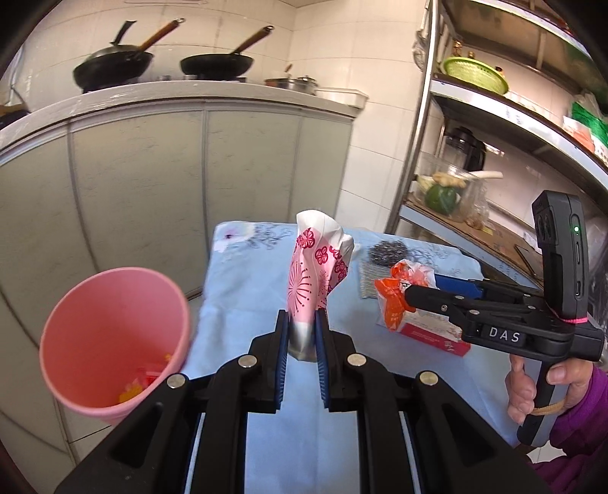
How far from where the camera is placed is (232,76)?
0.713 m

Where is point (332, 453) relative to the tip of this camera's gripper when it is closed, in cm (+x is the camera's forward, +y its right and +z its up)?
(1.6, 2.6, -13.1)

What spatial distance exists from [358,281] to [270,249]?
15.1 centimetres

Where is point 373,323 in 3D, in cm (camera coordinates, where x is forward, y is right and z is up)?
(28.4, 9.2, -8.5)

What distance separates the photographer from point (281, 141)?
2.617 feet

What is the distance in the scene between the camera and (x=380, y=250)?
0.371 meters

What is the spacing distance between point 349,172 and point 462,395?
1160 mm

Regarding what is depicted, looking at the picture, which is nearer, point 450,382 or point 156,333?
point 450,382

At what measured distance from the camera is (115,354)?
0.282 metres

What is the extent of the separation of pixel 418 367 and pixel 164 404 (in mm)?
268

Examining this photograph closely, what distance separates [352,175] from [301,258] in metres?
1.160

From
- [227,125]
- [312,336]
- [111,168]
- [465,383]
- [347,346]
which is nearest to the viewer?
[347,346]

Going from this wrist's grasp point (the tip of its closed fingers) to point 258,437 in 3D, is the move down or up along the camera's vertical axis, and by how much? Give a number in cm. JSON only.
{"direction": "down", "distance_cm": 11.6}

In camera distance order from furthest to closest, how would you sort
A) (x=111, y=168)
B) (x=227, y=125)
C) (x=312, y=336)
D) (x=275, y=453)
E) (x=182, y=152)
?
(x=227, y=125)
(x=182, y=152)
(x=111, y=168)
(x=275, y=453)
(x=312, y=336)

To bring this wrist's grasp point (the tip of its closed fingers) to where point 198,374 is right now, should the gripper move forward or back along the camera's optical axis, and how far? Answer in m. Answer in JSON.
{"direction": "forward", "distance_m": 0.055}

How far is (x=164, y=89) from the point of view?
0.402 m

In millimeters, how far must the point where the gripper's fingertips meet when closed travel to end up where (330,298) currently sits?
188

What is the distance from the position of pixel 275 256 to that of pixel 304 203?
2.481 ft

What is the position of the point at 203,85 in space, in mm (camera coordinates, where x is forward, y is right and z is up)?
(470, -271, 471)

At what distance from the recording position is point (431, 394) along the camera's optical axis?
0.179ft

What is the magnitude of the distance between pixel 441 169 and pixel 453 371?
54.1 centimetres

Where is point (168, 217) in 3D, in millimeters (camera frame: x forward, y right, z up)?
(624, -407, 122)

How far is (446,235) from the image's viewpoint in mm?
564

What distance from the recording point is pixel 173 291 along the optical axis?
0.863ft

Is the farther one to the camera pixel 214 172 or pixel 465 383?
pixel 214 172

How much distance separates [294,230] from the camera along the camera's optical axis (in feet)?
1.396

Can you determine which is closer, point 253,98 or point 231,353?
point 231,353
